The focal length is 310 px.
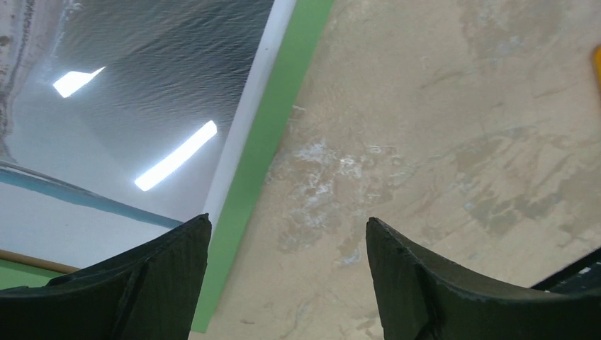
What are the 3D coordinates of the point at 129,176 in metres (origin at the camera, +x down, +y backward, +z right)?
(0.002, -0.212, -0.123)

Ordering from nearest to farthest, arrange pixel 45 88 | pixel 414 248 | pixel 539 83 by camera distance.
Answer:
1. pixel 414 248
2. pixel 45 88
3. pixel 539 83

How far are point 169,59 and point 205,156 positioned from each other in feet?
0.22

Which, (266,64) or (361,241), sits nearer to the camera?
(266,64)

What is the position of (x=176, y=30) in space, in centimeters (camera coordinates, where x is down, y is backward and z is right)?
(-8.9, -18.9, -8.0)

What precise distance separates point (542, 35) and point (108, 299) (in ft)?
0.98

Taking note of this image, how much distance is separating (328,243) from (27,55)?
0.24 m

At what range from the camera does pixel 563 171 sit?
0.861 feet

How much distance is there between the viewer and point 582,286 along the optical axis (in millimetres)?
310

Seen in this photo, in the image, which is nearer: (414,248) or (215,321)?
(414,248)

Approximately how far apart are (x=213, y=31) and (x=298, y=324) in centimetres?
25.1

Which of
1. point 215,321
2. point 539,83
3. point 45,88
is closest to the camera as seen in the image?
point 45,88

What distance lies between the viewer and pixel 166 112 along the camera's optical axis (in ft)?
0.66

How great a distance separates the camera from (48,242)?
221mm

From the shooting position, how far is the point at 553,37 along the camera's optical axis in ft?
0.74

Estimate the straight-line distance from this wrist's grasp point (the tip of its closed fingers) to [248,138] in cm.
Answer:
8.3

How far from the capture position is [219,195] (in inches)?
8.76

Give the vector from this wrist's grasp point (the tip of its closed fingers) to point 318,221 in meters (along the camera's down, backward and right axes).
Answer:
(0.015, -0.101, 0.019)

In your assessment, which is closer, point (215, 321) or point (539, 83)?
point (539, 83)

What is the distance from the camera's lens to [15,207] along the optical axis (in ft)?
0.69

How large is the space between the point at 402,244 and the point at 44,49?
232mm

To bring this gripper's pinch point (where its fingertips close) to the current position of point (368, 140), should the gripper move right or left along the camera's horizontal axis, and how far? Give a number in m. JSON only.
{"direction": "right", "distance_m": 0.057}

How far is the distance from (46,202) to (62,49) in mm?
106

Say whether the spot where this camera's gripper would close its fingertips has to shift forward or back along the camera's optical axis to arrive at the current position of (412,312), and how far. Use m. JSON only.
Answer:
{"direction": "back", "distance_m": 0.061}

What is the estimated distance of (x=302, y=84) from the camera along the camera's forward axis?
214 millimetres

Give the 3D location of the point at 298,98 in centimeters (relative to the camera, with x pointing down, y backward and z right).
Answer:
(-5.3, -21.7, -0.5)

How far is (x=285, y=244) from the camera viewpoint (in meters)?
0.25
